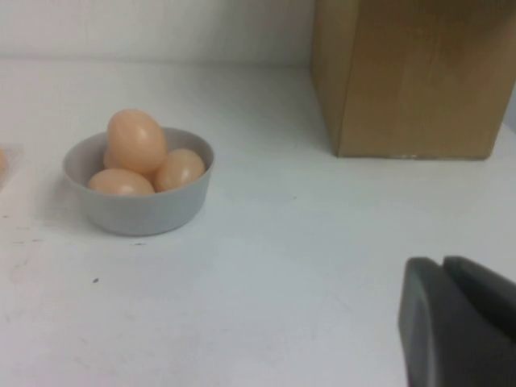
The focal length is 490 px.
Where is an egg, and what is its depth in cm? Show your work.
Pixel: (181, 168)
Edge pixels: (154, 176), (201, 160)
Size in pixels = sqrt((201 - 154)**2 + (176 - 160)**2) = 50 px
True size ~ 4.1 cm
Distance = focal length * true size / size in pixels = 490 * 4.1 / 50 = 40.2 cm
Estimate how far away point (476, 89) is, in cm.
46.1
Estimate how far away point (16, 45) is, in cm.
72.7
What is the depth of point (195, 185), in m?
0.375
